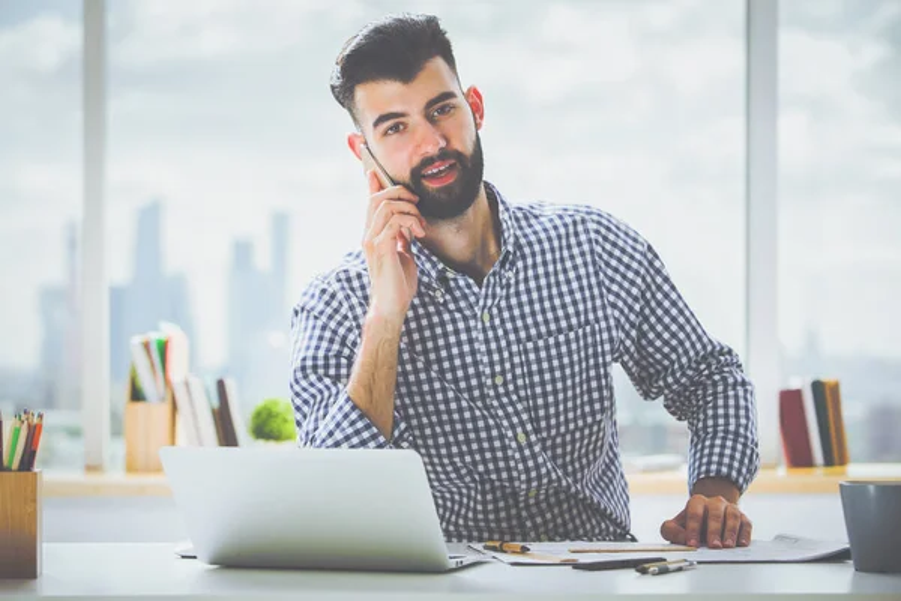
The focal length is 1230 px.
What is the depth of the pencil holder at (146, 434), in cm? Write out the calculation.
Edge pixels: (149, 402), (149, 473)
Physical size across the view ≈ 21.0 cm
Size in the image = 473 - 402 = 71 px
Distance from the camera = focal length · physical size / size in the image = 1230 · 21.0 / 71 = 363.8 cm
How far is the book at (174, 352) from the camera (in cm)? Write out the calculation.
Edge pixels: (168, 321), (178, 379)
Physical size across the view ≈ 17.5 cm
Size in the image = √((178 - 168)² + (379 - 321)²) = 59 px
Distance from the camera = focal length · physical size / size in the image = 1230 · 17.5 / 59 = 364.8 cm
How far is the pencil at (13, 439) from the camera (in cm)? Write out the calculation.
Edge pixels: (15, 415), (8, 469)
Physical size across the view ≈ 6.6 cm
Size in the image = √((15 - 8)² + (469 - 415)²) = 54 px
Distance from the camera = focal length · physical size / size in the image = 1230 · 6.6 / 54 = 150.3 cm
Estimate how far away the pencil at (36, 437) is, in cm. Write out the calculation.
Edge pixels: (41, 411), (28, 469)
Physical size across the view ≈ 7.3 cm
Size in the image = √((41 - 28)² + (469 - 411)²) = 59 px
Distance from the camera = focal length · physical size / size in the image = 1230 · 7.3 / 59 = 152.2 cm
